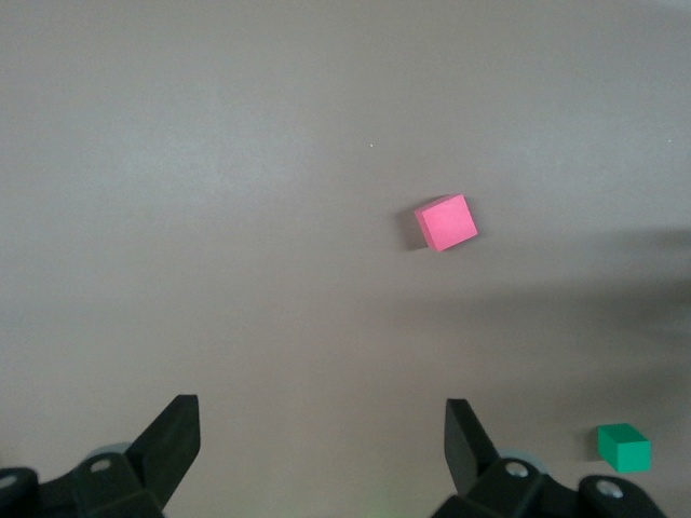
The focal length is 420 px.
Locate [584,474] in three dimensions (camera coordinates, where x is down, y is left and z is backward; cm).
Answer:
(34.9, -39.0, -68.6)

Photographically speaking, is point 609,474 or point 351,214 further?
point 609,474

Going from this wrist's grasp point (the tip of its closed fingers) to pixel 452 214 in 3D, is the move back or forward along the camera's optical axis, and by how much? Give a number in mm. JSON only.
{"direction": "forward", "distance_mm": 395}

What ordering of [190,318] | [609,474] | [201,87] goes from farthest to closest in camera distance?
[609,474] → [190,318] → [201,87]

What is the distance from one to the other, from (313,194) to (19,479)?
0.536m

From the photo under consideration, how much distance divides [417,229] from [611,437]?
44.5 cm

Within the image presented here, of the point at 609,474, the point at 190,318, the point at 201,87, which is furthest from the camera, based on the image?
the point at 609,474

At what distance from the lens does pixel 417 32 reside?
0.578m

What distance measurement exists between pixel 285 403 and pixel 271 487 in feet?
0.497

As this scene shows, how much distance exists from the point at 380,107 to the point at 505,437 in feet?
1.812

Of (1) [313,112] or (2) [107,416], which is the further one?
(2) [107,416]

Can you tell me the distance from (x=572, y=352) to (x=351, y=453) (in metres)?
0.387

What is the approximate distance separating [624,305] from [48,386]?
2.985 ft

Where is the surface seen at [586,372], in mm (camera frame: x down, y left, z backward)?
(173, -377, -659)

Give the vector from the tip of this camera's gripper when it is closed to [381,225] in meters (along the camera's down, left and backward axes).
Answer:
(-0.119, -0.059, -0.455)

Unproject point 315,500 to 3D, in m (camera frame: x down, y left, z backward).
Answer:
(0.392, 0.055, -0.688)

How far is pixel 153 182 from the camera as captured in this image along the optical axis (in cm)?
60.6

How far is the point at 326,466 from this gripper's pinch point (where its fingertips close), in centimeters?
58.2

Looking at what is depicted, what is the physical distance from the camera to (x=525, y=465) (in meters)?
0.106

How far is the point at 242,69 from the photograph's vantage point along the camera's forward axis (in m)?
0.583

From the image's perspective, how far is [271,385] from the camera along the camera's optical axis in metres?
0.657

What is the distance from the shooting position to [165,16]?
0.571 m

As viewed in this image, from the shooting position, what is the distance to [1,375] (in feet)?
2.127

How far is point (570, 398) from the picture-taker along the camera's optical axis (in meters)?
0.665

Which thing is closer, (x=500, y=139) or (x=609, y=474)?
(x=500, y=139)

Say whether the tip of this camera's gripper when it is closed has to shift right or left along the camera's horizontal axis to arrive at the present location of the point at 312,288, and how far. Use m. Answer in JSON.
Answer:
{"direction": "left", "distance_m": 0.044}

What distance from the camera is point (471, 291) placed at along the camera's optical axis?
63.6 cm
